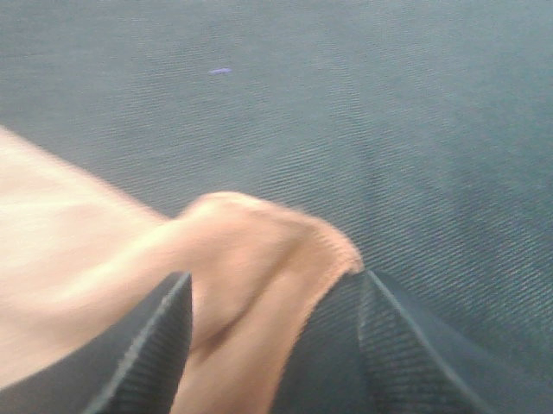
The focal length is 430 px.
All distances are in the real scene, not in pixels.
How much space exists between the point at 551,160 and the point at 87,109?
0.772ft

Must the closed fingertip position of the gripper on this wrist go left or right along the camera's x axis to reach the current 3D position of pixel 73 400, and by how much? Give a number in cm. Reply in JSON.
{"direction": "left", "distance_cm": 2.9}

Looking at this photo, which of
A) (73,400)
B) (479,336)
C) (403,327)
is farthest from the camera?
(479,336)

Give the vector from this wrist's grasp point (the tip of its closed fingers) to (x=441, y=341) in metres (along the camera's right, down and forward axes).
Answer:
(0.031, -0.003, -0.039)

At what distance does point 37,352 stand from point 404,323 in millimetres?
125

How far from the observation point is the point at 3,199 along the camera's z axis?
17.3 centimetres

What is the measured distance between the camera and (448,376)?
7.0cm

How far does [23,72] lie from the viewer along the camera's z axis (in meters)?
0.209

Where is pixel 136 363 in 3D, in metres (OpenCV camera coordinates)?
(-0.024, 0.030, 0.075)

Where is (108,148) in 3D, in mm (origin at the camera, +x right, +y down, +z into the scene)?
(-76, -20, 196)

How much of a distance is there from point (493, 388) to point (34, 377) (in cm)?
7.1

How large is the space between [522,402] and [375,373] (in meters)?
0.050

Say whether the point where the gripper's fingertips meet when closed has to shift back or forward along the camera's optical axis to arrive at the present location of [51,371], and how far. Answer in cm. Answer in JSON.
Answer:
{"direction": "back", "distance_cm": 5.0}

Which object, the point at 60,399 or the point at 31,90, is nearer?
the point at 60,399

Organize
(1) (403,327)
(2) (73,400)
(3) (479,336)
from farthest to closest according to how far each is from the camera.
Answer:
(3) (479,336), (1) (403,327), (2) (73,400)

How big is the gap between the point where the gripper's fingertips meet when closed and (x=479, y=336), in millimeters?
104

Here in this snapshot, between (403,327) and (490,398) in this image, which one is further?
(403,327)

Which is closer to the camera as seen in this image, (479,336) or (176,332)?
(176,332)

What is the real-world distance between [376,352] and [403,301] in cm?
1.7

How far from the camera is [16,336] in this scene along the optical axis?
152mm

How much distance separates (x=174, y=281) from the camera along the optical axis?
0.353 feet

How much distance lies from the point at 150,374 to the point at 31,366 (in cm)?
8.7

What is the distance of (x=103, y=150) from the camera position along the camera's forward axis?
196 mm

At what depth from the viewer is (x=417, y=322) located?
0.293ft

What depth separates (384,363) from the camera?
10.1cm

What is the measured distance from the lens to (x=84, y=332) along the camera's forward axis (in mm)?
151

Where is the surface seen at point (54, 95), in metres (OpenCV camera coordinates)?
(-0.105, -0.046, 0.206)
